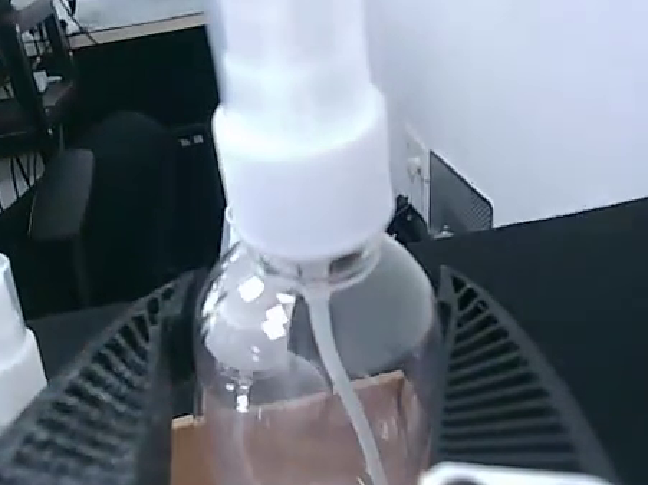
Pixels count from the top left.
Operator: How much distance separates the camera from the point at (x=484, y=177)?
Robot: 1188 mm.
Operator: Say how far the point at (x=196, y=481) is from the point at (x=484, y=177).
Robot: 1014 mm.
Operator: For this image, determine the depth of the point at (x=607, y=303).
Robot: 346 mm.
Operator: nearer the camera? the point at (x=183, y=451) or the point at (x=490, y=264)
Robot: The point at (x=183, y=451).
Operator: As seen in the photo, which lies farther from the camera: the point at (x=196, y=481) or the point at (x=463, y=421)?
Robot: The point at (x=196, y=481).
